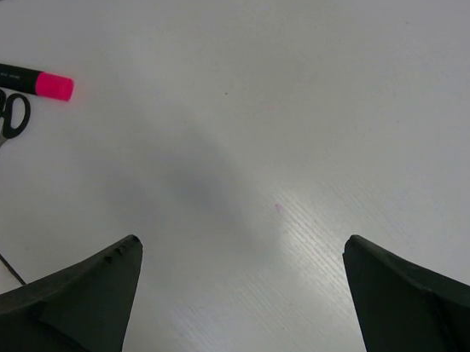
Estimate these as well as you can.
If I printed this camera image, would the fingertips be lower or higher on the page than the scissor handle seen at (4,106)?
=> Lower.
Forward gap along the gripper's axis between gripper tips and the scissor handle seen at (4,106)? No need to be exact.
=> 24 cm.
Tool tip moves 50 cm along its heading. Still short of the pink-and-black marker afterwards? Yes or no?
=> No.
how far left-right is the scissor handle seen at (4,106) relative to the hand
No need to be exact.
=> 27 cm left.
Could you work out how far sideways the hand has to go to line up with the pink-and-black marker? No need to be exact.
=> 24 cm left.
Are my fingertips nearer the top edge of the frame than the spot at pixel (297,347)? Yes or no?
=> Yes.
